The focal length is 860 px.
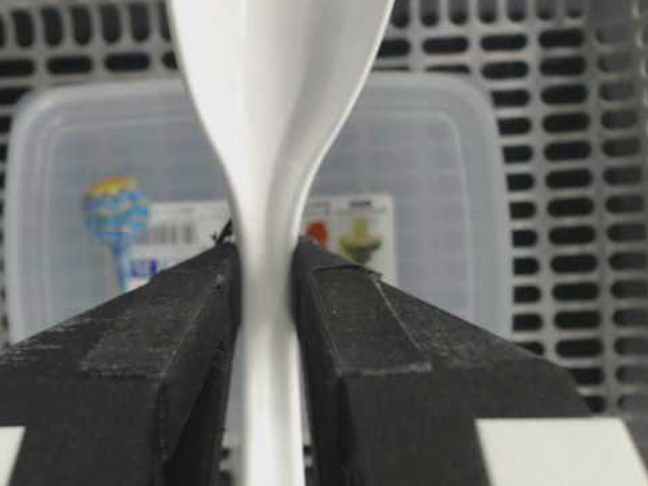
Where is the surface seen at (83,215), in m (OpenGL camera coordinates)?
(-0.096, 0.011, -0.337)

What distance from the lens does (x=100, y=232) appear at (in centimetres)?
33.3

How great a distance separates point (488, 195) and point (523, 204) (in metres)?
0.094

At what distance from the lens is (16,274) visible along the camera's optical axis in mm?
349

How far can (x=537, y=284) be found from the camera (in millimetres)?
448

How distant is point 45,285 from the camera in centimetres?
35.2

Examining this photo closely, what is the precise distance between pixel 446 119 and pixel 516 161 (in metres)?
0.099

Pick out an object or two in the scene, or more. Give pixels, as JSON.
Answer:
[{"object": "glossy white chinese spoon", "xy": [280, 29]}]

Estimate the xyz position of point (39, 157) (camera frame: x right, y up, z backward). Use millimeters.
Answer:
(-118, 36, -352)

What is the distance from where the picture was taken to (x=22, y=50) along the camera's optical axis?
1.438 feet

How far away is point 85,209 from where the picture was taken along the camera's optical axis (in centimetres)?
33.3

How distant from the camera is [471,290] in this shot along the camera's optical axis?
1.191ft

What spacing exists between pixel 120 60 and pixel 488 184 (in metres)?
0.207

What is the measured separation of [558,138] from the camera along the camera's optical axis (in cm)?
44.6

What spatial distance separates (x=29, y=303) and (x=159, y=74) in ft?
0.470
